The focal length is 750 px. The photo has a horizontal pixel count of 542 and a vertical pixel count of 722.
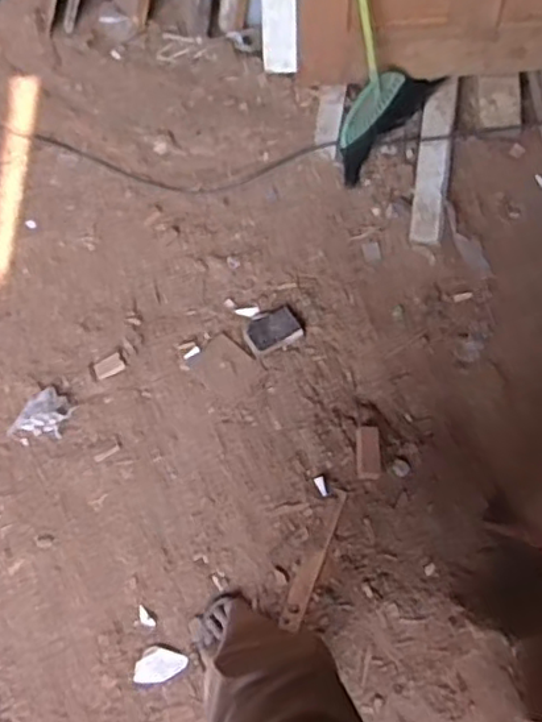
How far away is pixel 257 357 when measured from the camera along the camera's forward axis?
1.530 meters

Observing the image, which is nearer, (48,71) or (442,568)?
(442,568)

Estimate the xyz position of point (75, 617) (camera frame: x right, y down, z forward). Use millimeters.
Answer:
(-352, 460, 1359)

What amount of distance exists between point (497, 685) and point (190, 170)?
1223 mm

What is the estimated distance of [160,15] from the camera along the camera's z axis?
6.136 feet

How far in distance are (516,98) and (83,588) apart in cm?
147.4

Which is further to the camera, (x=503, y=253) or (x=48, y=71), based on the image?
(x=48, y=71)

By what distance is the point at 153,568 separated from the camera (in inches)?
54.23

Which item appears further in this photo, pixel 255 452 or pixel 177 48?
pixel 177 48

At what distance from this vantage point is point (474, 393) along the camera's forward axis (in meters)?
1.532

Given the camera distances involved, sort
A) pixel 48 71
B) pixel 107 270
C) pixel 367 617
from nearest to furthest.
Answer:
1. pixel 367 617
2. pixel 107 270
3. pixel 48 71

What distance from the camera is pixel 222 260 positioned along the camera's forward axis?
64.53 inches

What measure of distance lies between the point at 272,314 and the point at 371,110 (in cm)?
58.0

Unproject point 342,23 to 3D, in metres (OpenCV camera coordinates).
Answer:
(0.160, -0.765, 1.659)

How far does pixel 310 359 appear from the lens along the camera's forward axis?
1530mm

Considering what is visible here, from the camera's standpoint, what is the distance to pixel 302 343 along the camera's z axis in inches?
60.78

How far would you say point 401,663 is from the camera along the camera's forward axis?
1302 mm

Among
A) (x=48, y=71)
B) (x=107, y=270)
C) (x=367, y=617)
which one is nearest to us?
(x=367, y=617)

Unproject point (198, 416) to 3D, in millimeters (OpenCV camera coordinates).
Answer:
(-144, 109, 1479)

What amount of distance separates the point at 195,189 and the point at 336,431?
26.17 inches

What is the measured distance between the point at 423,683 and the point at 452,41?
136.7 cm

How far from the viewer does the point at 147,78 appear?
1855 millimetres

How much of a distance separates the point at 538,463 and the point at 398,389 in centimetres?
30.5
